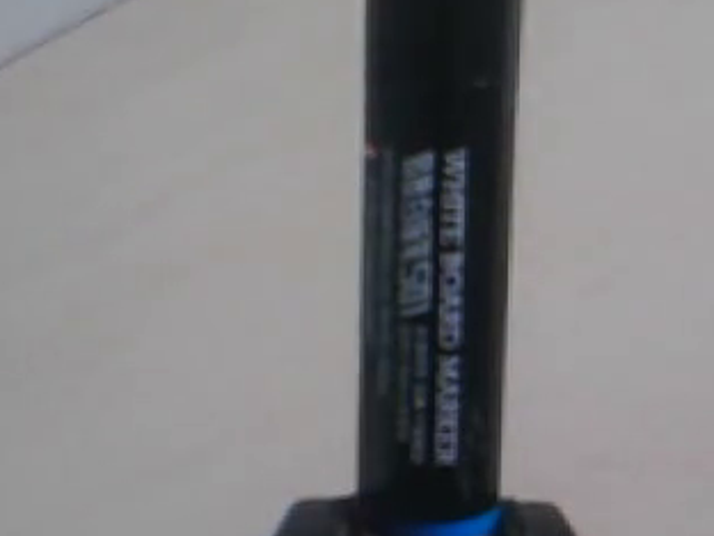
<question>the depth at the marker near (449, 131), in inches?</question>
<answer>3.7</answer>
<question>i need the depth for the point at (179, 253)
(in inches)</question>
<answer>19.3</answer>
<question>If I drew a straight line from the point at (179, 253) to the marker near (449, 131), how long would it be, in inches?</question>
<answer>15.9</answer>
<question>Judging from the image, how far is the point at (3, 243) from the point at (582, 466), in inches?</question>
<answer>10.9</answer>
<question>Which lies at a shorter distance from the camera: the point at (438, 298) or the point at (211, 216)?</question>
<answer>point at (438, 298)</answer>
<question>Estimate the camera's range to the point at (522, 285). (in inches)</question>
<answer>17.2</answer>
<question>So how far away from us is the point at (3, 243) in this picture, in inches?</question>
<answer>20.4</answer>
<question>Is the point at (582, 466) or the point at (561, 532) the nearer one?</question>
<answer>point at (561, 532)</answer>
